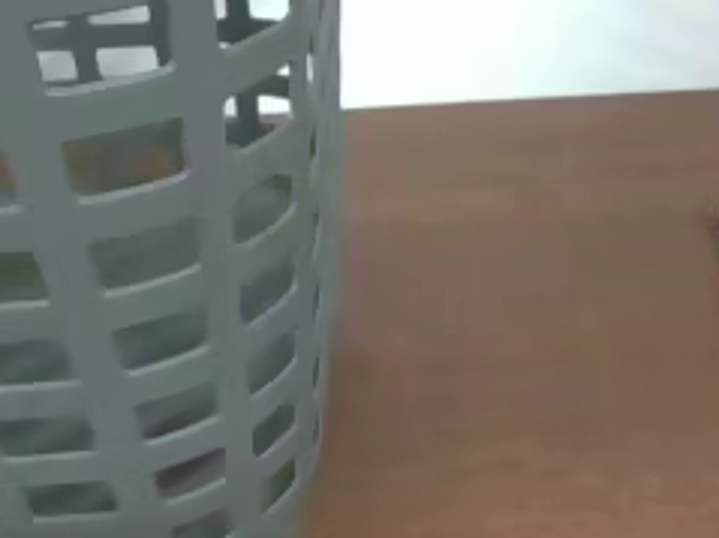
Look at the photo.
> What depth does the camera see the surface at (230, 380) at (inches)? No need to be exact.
9 inches
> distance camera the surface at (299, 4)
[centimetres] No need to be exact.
20 centimetres
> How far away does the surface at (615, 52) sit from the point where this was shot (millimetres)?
602 millimetres
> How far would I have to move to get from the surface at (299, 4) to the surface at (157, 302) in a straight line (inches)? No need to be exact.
3 inches
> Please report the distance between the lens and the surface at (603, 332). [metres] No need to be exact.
0.40 metres
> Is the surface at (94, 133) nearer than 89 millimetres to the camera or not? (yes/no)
no
